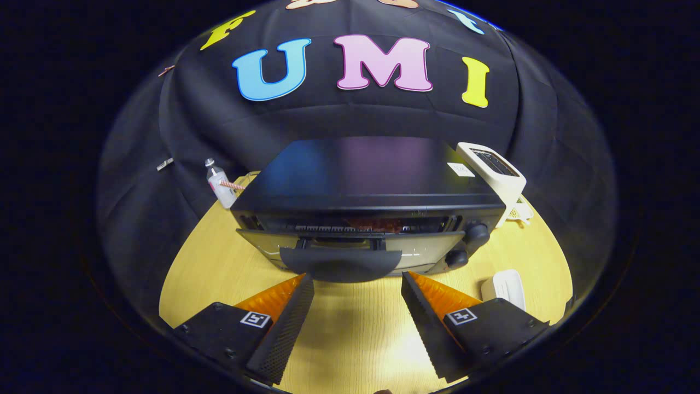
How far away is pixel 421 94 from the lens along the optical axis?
0.538 metres

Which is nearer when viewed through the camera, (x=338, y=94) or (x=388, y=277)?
(x=388, y=277)

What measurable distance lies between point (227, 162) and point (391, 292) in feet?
2.839

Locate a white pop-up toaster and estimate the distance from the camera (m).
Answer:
(495, 172), 0.282 m

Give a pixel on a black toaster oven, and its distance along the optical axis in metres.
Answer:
[361,186], 0.187 metres

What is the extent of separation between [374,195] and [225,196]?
48.8 cm

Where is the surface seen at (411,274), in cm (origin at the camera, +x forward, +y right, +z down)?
(13.5, 4.7, 6.8)

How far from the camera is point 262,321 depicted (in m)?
0.061

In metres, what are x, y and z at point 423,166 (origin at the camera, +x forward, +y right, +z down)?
(0.217, 0.088, -0.056)

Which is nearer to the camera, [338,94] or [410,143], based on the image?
[410,143]

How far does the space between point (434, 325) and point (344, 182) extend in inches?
6.71

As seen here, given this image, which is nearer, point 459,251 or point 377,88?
point 459,251

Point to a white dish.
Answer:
(504,287)

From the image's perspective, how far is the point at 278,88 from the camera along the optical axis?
0.495 m

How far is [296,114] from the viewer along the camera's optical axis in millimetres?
581

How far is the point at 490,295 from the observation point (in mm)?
193

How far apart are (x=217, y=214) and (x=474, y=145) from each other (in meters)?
0.812

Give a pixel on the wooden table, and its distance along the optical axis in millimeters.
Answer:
(350, 328), 216 millimeters

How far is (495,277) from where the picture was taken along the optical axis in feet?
0.666

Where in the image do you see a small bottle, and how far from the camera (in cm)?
[219,190], 41.4 cm

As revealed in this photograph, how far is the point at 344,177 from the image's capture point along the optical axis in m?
0.203

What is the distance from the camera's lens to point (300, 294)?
0.353ft

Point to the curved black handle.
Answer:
[340, 266]
